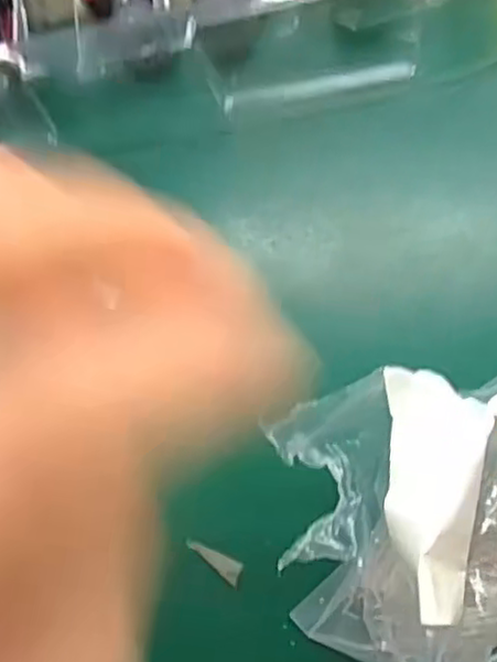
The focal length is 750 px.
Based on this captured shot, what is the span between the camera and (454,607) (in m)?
0.175

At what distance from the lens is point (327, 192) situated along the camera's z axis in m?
0.252

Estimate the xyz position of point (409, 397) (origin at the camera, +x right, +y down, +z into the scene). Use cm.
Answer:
(4.3, 1.9, 20.0)

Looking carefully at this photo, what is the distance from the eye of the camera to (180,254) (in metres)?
0.105

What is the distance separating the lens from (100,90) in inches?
10.28

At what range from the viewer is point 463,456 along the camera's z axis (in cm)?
18.3

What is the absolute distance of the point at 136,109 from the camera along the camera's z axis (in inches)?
10.29

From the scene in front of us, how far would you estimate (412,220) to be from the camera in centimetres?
24.4

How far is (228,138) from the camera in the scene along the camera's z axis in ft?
0.846

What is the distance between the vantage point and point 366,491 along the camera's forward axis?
20.4cm
